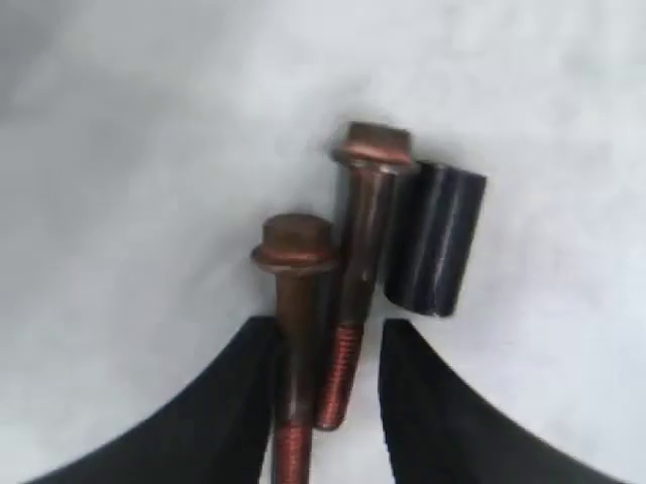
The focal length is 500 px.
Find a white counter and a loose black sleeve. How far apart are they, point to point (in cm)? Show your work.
White counter: at (122, 151), depth ≈ 9.7 cm
Loose black sleeve: at (436, 243), depth ≈ 10.5 cm
Gap in the image plane ≈ 6.5 cm
Depth gap = 10.5 - 9.7 = 0.8 cm
Distance = sqrt(gap in the image plane^2 + depth gap^2) = sqrt(6.5^2 + 0.8^2) = 6.5 cm
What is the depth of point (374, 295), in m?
0.118
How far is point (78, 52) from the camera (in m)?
0.091
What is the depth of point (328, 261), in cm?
9.8
